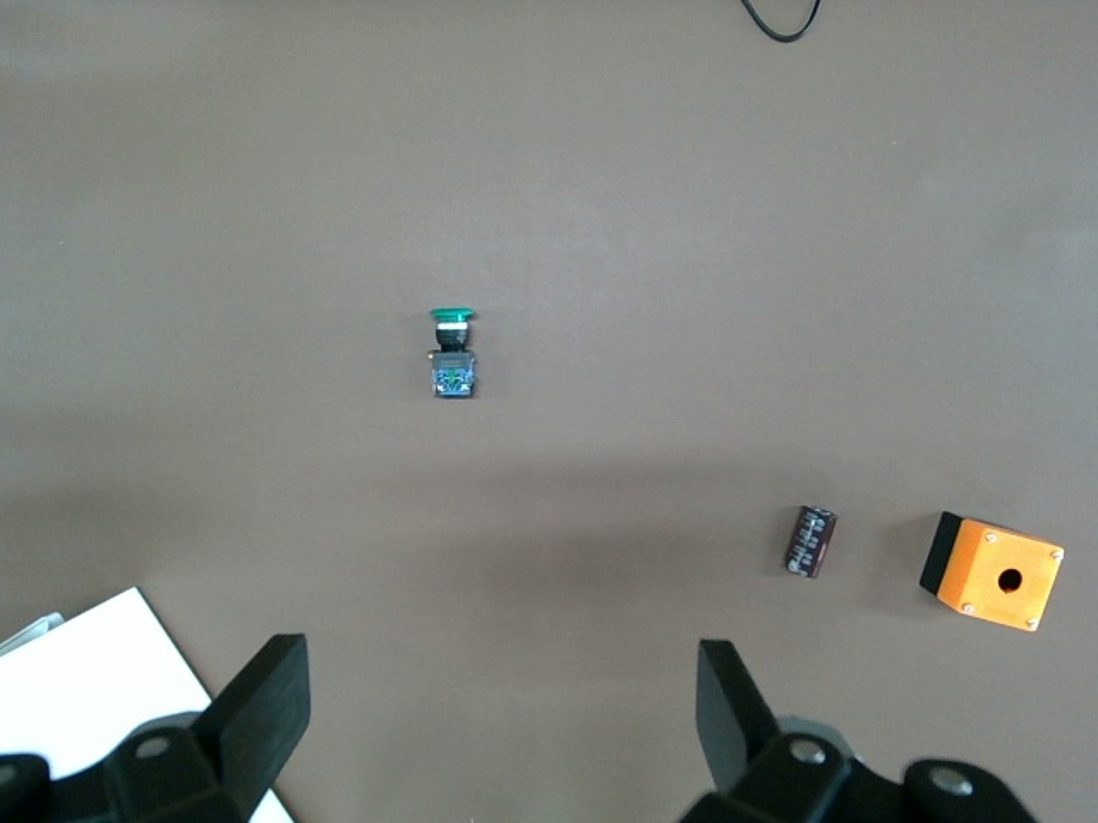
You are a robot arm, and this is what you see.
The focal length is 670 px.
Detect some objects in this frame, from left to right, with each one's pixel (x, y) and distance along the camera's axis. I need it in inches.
white board: [69, 695]; 21.2 in
black cylindrical capacitor: [812, 534]; 23.8 in
orange control box: [983, 570]; 22.3 in

